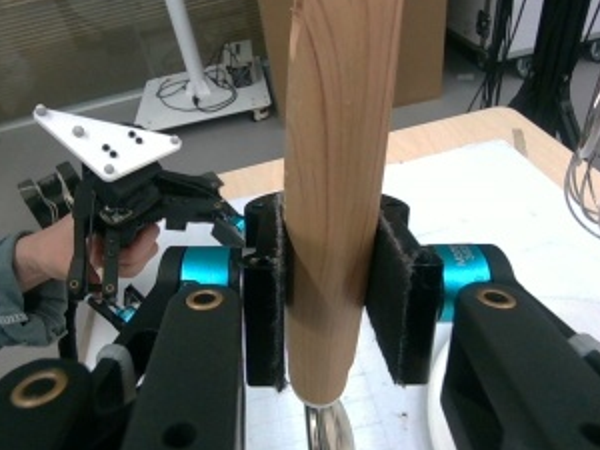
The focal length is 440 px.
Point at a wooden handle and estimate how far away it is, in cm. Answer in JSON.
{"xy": [347, 11], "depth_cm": 6.7}
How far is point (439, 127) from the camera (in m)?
0.625
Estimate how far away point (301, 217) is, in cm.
8.5
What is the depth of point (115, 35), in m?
2.380
